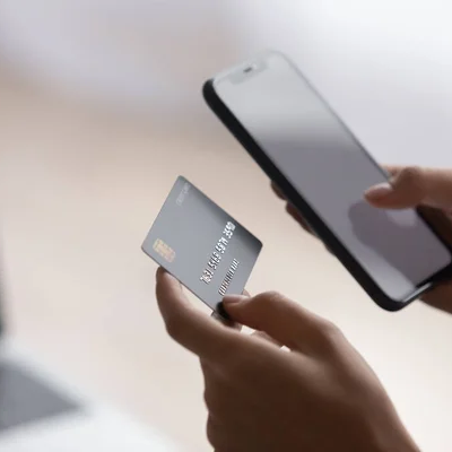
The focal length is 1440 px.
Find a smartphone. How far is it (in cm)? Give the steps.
Position in the image: (328, 179)
Endpoints: (233, 68), (425, 289)
Span in the image = √((425 − 233)² + (289 − 68)²) = 293 px
Real span ≈ 14.3 cm
Distance from the camera = focal length × real span / span in the image = 1440 × 14.3 / 293 = 70.3 cm
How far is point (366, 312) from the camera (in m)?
0.777
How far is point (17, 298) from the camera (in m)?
0.912
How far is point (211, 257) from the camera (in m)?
0.586
